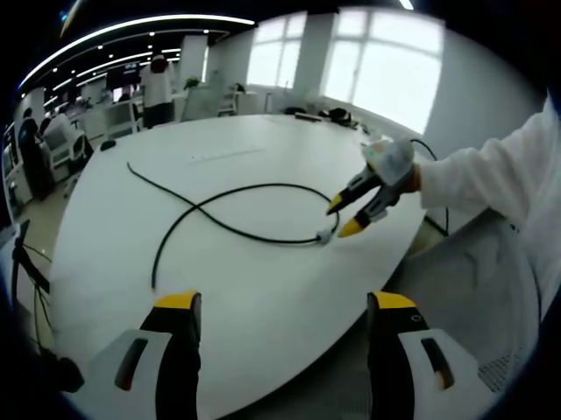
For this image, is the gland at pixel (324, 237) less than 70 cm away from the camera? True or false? true
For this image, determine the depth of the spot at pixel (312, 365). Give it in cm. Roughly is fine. 18
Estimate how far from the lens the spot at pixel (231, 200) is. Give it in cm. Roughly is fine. 40
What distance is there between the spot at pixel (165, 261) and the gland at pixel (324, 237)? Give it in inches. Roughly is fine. 11
